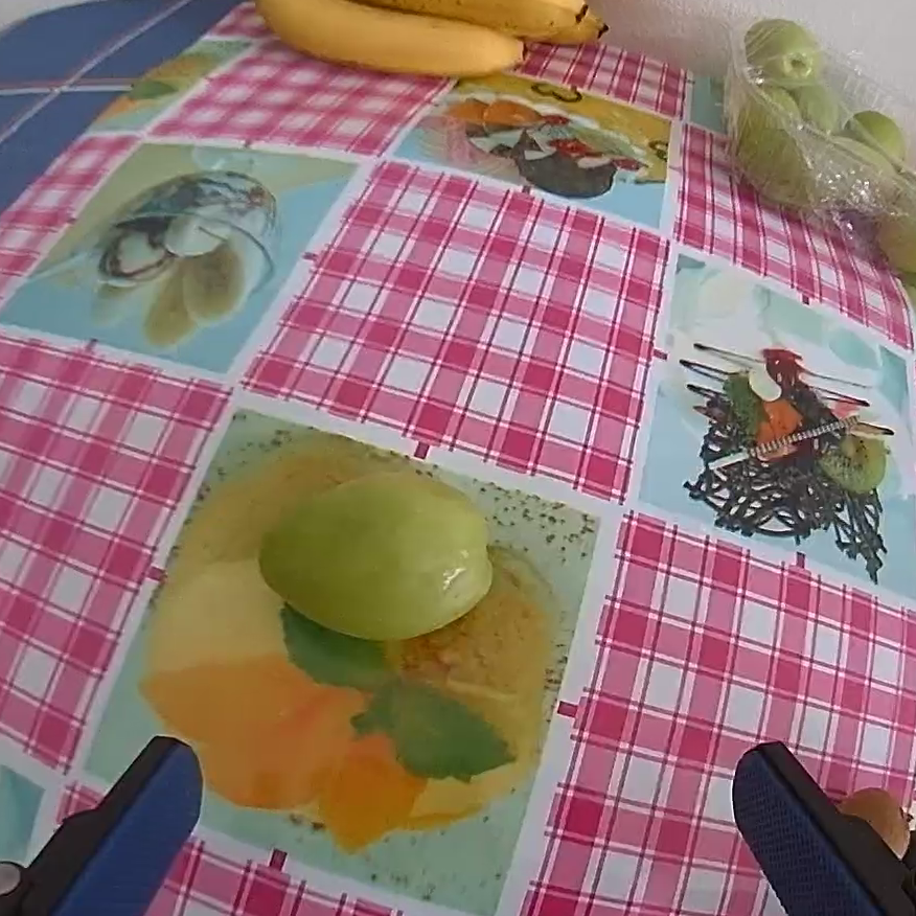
Query: Compared with panning left, does panning the camera right carry less or more chance of the green apple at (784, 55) blocking the middle of the view?
Result: more
Query: Would the camera flash's light be stronger by the time it reached the smooth green oval fruit at (384, 556) than at the green apple?
Result: yes
Query: If the green apple were pushed a little toward the left edge of the frame, would it get farther from the centre?
Result: no
